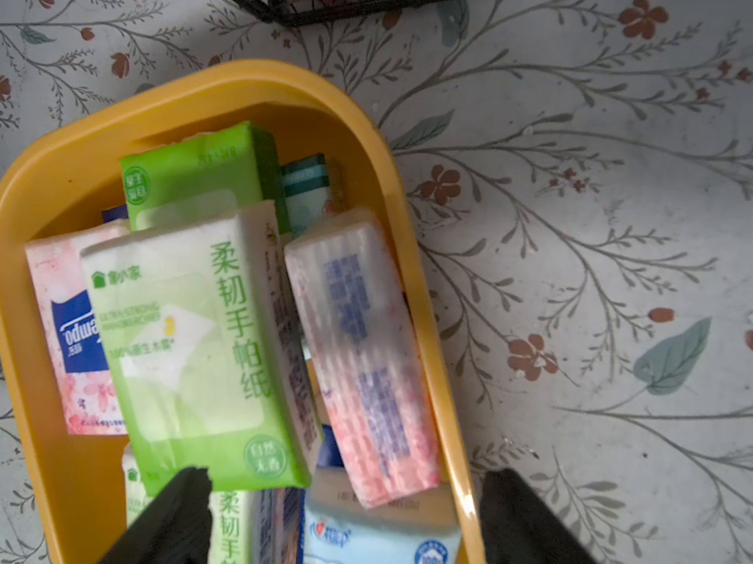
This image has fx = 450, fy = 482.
Input: Is the fingertip distance to the green packet seen at <187, 290> shorter than 2.7 cm? True or false?
Output: False.
Input: In the wrist cam view, is the floral cloth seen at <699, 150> up or down from where the gripper points, and by how much, in centimetres? Answer in a sentence.
Output: Relative to where the jaws point in the wrist view, the floral cloth is 4 cm up.
Input: Tell me how much farther the gripper must advance to line up with the floral cloth. In centimetres, please. Answer in a sentence.
Output: The approach-axis offset between the TCP and the floral cloth is 10 cm.
Input: How should I move, left or right, to get my gripper in line with the floral cloth? Answer in a sentence.
Output: For alignment with the floral cloth, the direction of travel is right.
